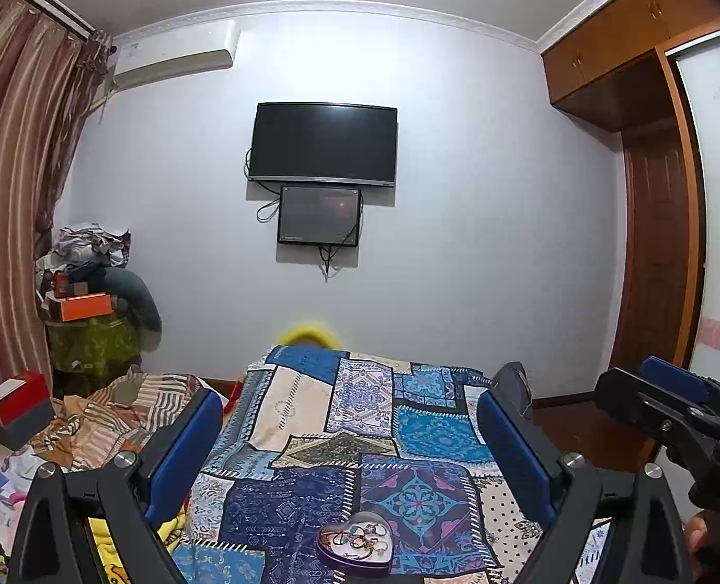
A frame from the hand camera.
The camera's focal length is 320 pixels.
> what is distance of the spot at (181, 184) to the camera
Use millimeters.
1507 mm.
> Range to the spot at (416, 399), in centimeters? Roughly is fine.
88 cm.
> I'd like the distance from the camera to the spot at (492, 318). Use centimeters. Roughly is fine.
174 cm.
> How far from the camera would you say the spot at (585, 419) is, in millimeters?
1667 mm.
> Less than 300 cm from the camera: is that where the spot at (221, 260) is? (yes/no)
Yes.
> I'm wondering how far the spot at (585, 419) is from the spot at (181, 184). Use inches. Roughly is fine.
115 in.
